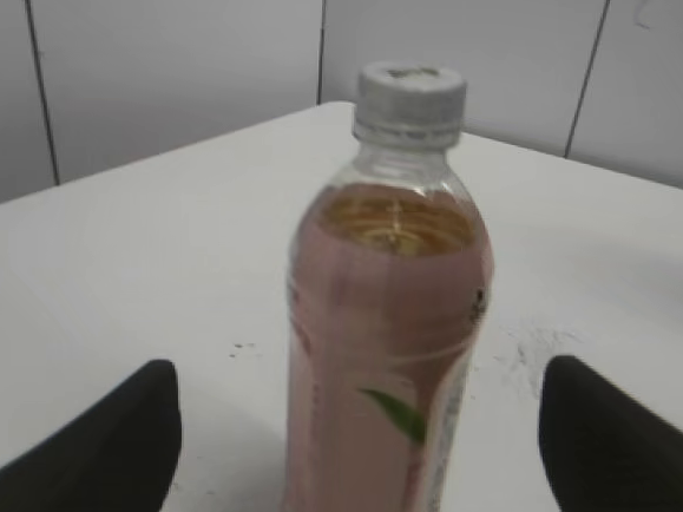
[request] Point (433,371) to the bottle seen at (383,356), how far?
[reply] 1.7 cm
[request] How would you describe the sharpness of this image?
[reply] The image is somewhat soft and blurry, with little fine detail.
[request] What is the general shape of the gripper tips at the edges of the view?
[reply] Rounded at the ends
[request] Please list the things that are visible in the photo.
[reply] The photo shows a capped bottle of pinkish liquid, a white surface with dark marks, pale panels behind it, and two dark gripper tips.
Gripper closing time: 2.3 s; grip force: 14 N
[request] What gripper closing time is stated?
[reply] The stated gripper closing time is 2.3 s.
